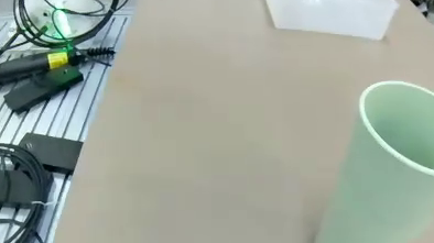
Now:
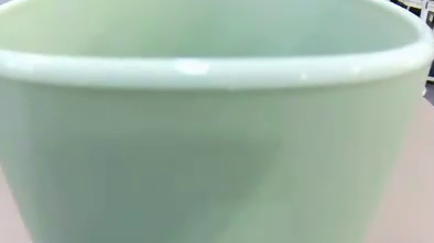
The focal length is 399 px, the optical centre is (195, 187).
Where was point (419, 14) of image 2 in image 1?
out of view
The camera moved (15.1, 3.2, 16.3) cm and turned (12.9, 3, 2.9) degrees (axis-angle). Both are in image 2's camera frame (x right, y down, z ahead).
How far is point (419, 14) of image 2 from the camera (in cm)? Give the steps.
Match in image 1: out of view, so can't triangulate
Depth by eye ~ 244.7 cm
